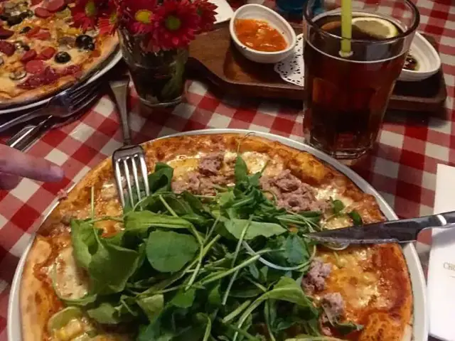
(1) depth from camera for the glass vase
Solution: Roughly 34.0 inches
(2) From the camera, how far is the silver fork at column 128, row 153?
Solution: Roughly 30.4 inches
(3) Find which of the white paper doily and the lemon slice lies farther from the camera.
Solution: The white paper doily
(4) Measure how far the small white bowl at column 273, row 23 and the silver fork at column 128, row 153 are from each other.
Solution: Roughly 11.8 inches
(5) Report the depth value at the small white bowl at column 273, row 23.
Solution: Roughly 38.6 inches
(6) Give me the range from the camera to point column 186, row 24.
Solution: Roughly 30.7 inches
